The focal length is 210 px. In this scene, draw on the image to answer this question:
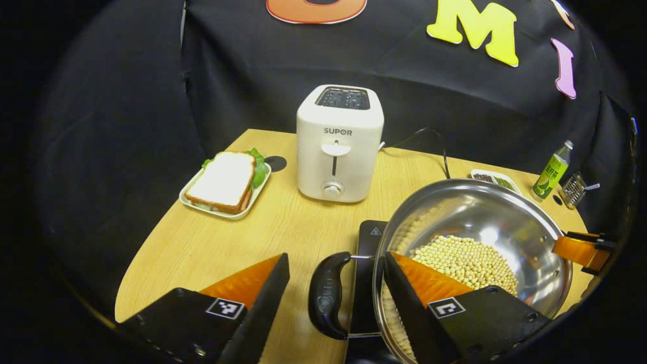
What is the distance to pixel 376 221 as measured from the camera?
0.25 metres

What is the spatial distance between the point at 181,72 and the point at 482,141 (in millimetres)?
974

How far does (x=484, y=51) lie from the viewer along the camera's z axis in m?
0.35

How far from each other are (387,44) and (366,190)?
0.44 metres

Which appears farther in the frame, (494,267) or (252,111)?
(252,111)

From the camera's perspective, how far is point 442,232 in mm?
211

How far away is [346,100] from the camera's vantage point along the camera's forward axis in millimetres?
299

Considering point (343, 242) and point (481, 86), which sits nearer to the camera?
point (343, 242)

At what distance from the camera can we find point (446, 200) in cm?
20.6

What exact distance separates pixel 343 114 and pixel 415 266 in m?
0.21

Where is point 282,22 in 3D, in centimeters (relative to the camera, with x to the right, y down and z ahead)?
(-12.0, -46.0, 36.8)

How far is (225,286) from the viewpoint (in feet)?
0.31

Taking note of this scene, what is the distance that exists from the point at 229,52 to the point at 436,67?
0.58m

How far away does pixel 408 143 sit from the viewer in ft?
1.87

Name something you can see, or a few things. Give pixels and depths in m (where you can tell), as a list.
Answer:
- black induction cooktop [371,239]: 0.226 m
- wooden table [290,232]: 0.283 m
- wire utensil holder [573,189]
- white toaster [338,142]: 0.250 m
- divided dish [496,178]: 0.382 m
- sandwich [225,182]: 0.299 m

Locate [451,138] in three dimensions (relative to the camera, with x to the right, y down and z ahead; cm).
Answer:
(40.2, -15.4, 54.5)

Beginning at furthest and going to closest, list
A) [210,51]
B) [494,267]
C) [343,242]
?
[210,51] > [343,242] > [494,267]

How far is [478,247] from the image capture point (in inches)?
7.63
